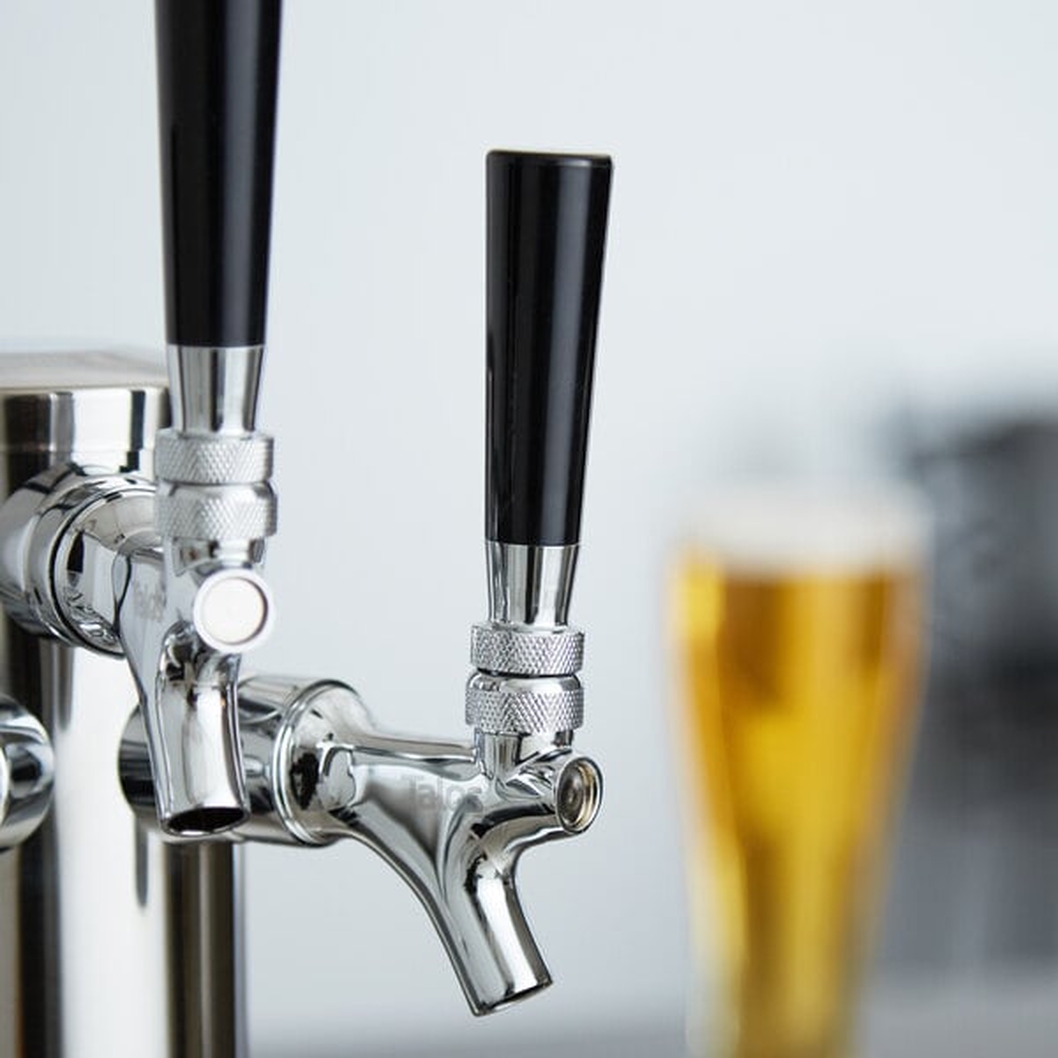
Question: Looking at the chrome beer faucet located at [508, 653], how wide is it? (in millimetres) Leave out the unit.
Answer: 105

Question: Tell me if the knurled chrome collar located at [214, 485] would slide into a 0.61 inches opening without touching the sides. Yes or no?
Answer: no

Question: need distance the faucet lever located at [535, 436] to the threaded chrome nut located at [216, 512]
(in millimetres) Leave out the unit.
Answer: 79

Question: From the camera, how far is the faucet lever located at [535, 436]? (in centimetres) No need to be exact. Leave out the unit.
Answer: 66

